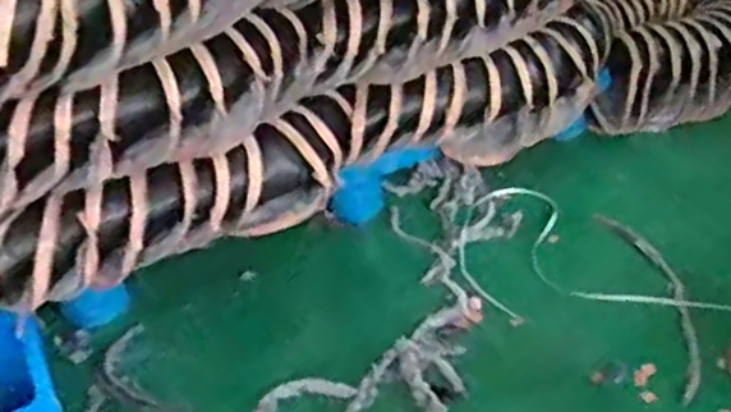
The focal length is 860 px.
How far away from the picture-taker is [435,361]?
120.8 cm

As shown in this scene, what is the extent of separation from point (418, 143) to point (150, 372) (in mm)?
517

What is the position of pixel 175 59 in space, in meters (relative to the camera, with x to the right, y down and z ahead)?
(-0.241, -0.194, 1.184)

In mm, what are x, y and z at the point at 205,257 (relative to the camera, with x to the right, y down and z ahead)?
(-243, 79, 1431)

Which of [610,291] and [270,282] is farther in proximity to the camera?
[270,282]

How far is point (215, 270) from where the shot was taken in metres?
1.427

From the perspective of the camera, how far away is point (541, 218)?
144.1 centimetres

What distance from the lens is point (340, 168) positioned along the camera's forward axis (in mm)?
1320

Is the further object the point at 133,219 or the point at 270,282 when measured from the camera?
the point at 270,282

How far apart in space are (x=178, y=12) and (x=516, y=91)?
0.525 metres

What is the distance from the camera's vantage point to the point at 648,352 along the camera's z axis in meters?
1.164

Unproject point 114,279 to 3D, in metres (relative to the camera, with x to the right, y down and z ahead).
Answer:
(-0.323, 0.095, 1.229)

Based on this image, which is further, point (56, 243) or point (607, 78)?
point (607, 78)

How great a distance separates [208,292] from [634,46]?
88.3 cm

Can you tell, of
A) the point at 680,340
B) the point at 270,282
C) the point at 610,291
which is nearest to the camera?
the point at 680,340

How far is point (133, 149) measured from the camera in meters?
1.193

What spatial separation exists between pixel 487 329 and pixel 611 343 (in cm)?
18.2

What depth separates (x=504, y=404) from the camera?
1152mm

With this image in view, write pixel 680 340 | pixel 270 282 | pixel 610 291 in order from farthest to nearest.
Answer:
1. pixel 270 282
2. pixel 610 291
3. pixel 680 340

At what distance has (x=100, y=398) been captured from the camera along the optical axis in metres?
1.279

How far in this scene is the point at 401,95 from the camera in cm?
134.2

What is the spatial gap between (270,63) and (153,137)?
0.615ft

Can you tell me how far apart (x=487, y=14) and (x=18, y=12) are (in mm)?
647
